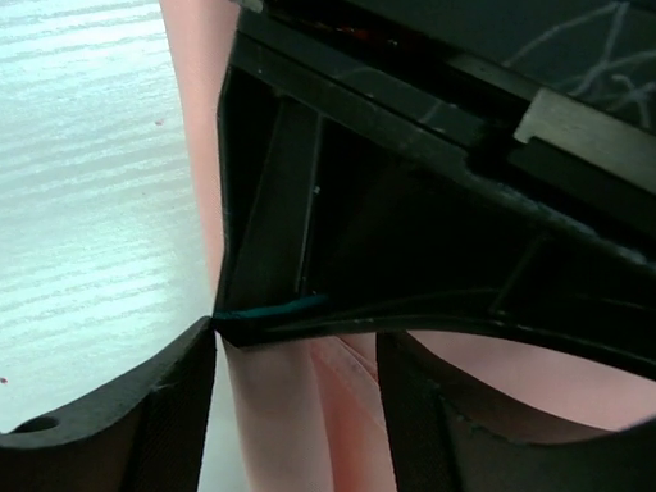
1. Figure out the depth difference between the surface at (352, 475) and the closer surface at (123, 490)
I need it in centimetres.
Around 10.6 cm.
